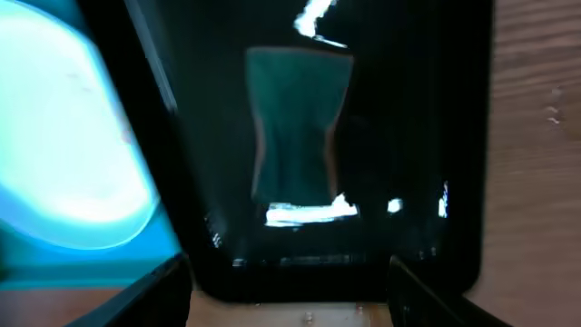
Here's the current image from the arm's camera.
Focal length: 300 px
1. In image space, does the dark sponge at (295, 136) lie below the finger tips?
No.
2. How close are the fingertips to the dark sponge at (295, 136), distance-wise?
Looks like 0.103 meters.
